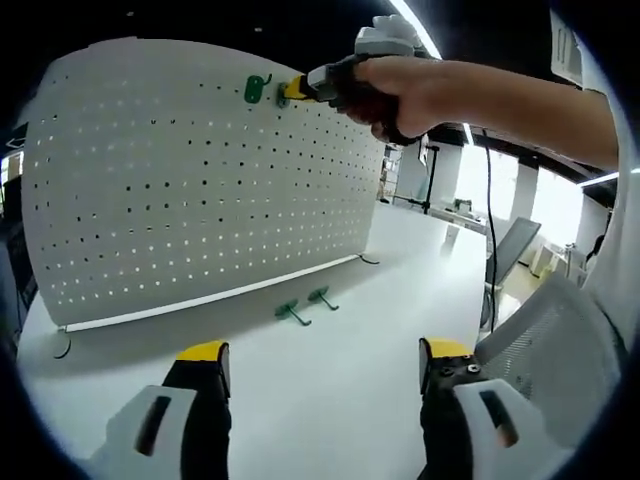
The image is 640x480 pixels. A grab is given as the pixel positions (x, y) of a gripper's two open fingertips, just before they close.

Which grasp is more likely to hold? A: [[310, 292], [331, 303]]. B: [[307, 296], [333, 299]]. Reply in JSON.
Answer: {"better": "A", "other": "slips"}

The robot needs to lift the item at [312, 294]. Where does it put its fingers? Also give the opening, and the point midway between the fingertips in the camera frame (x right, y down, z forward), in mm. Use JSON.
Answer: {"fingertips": [[311, 289], [337, 302]], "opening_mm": 54, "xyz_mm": [2, 89, 359]}

